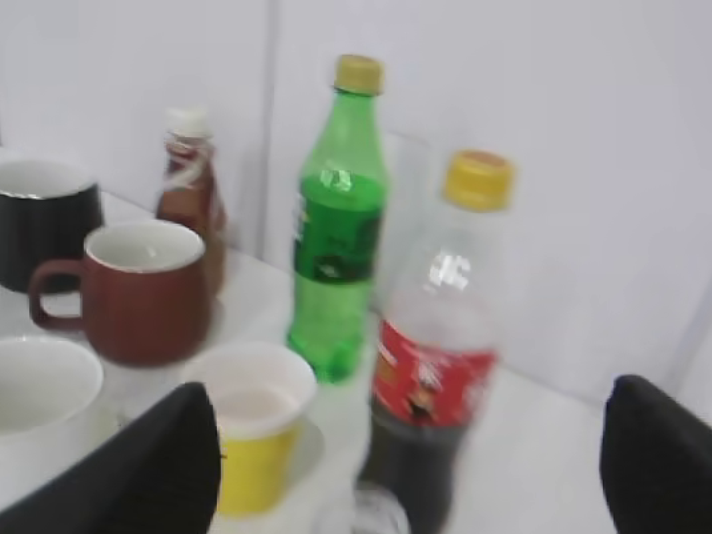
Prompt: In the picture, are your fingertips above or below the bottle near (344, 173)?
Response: Below.

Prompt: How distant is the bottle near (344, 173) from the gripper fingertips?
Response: Around 12.5 inches.

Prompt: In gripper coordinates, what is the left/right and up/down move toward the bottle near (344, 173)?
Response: 1.6 inches left, 1.1 inches down.

